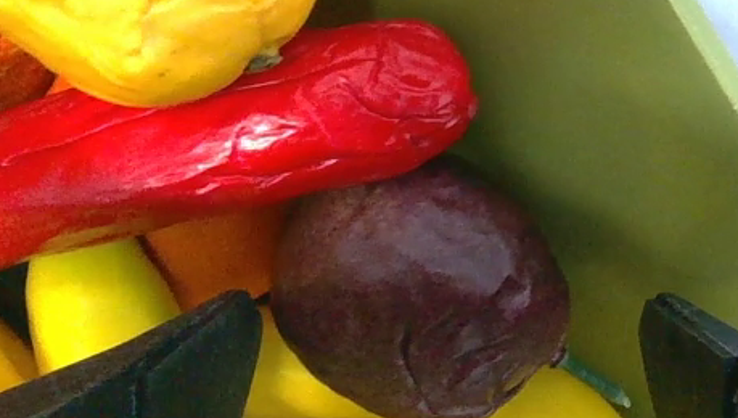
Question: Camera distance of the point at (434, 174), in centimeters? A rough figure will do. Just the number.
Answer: 14

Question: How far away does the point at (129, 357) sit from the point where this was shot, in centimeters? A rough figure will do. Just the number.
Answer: 11

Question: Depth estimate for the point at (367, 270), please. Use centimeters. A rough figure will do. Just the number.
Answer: 14

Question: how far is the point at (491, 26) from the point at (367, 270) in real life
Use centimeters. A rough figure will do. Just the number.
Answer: 5

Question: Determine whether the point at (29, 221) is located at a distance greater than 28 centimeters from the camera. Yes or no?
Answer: no

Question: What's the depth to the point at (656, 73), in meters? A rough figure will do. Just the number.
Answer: 0.11

